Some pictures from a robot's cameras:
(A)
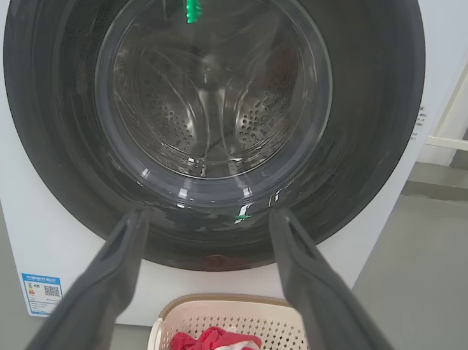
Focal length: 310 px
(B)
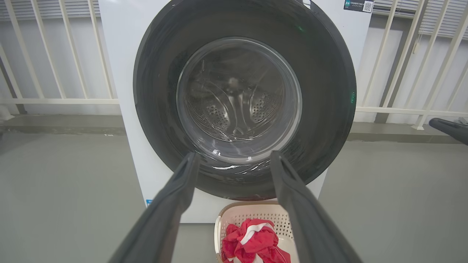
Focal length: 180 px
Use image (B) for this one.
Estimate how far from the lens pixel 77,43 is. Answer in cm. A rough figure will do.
Approx. 120 centimetres
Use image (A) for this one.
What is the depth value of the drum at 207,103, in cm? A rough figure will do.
Approx. 44 centimetres
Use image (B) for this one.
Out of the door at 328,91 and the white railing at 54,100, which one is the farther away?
The white railing
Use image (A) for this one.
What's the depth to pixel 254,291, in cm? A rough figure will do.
Approx. 56 centimetres
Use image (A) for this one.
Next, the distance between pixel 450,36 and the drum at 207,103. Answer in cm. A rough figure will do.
Approx. 31 centimetres
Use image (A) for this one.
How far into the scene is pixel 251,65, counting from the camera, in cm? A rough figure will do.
Approx. 40 centimetres
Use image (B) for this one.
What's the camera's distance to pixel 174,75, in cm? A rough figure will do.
Approx. 42 centimetres
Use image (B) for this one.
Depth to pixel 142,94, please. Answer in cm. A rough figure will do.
Approx. 42 centimetres
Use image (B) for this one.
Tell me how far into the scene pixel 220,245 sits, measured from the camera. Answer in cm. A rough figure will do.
Approx. 48 centimetres
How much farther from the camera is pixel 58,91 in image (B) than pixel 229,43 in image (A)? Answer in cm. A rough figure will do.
96 centimetres
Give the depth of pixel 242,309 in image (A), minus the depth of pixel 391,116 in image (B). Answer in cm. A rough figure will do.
-99 centimetres
